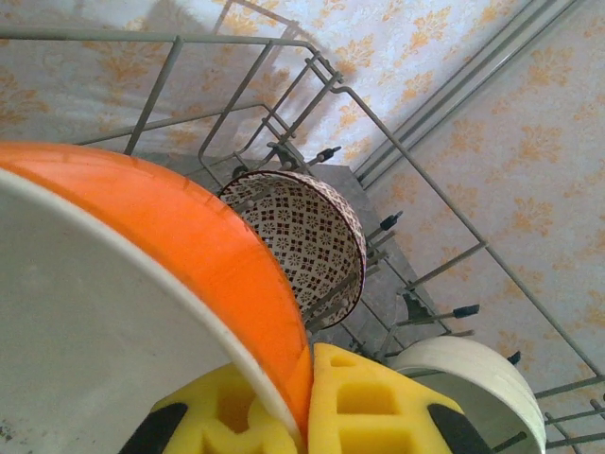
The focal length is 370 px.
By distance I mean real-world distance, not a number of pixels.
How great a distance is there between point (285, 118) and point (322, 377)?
38.2 cm

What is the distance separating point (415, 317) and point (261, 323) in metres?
0.322

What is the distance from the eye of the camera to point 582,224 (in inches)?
17.74

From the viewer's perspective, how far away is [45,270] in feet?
0.341

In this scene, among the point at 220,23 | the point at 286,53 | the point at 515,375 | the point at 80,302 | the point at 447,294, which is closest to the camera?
the point at 80,302

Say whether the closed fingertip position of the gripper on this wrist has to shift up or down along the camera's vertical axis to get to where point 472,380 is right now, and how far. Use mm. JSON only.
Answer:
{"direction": "down", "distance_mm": 66}

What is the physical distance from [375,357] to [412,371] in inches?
2.08

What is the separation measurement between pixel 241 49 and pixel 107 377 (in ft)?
0.913

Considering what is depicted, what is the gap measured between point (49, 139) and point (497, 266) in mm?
544

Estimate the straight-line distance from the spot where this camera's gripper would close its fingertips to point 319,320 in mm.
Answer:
161

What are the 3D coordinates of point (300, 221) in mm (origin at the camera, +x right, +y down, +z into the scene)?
(-5, -2, 296)

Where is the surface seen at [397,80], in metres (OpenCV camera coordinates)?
(0.115, -0.180, 0.463)

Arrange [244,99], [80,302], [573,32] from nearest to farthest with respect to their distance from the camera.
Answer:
[80,302]
[244,99]
[573,32]

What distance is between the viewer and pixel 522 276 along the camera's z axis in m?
0.500

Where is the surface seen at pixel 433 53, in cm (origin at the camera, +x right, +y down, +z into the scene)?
(15.5, -20.8, 44.9)

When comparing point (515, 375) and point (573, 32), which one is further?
point (573, 32)

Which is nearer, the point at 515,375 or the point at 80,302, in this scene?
the point at 80,302

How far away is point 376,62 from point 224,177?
0.702 ft

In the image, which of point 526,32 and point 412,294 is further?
point 526,32

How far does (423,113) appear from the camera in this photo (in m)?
0.543

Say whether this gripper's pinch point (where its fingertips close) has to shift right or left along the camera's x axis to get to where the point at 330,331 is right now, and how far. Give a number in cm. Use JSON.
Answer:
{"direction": "right", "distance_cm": 2.4}

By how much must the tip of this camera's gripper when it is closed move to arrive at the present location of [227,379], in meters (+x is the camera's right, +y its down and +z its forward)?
(-0.016, -0.005, -0.021)

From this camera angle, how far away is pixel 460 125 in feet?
1.765

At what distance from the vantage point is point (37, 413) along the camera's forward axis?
117 millimetres

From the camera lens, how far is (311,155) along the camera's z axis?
521 mm

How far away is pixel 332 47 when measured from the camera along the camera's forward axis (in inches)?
14.28

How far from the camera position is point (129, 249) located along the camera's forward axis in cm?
5.0
